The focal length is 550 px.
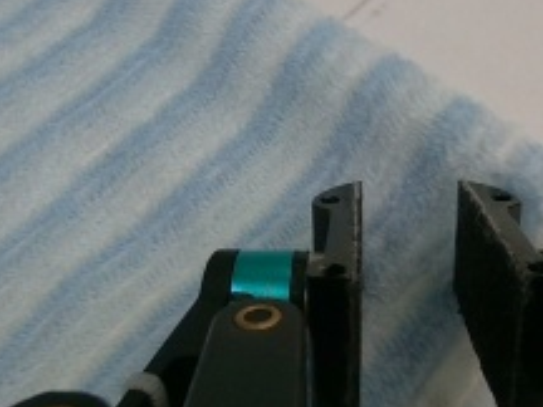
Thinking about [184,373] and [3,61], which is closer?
[184,373]

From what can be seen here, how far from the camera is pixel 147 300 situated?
0.331ft

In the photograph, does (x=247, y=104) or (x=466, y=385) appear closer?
(x=466, y=385)

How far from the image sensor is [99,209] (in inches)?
5.08

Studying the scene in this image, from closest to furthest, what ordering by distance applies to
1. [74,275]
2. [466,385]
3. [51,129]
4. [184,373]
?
[184,373], [466,385], [74,275], [51,129]

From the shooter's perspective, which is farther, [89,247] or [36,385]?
[89,247]

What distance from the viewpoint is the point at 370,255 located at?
3.82 inches

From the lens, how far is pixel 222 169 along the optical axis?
4.94 inches

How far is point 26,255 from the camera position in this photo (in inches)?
4.98

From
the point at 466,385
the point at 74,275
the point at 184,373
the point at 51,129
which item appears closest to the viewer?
the point at 184,373

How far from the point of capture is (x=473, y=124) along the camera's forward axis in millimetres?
96

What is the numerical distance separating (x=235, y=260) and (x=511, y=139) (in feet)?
0.177

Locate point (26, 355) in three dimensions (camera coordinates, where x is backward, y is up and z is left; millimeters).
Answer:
(-100, -26, 41)

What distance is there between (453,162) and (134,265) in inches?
2.51

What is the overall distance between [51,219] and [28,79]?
4.7 cm

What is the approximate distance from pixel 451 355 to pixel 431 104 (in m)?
0.046

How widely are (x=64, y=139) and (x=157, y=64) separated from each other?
3.0 centimetres

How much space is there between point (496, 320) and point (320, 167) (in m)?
0.047

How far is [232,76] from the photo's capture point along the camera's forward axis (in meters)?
0.139

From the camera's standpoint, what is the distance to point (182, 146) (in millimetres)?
134

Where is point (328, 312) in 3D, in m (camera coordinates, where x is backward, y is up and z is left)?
(-0.071, -0.014, -0.008)

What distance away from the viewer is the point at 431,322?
90 mm

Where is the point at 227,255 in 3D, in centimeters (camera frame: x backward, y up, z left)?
(-8.6, -0.8, 0.6)
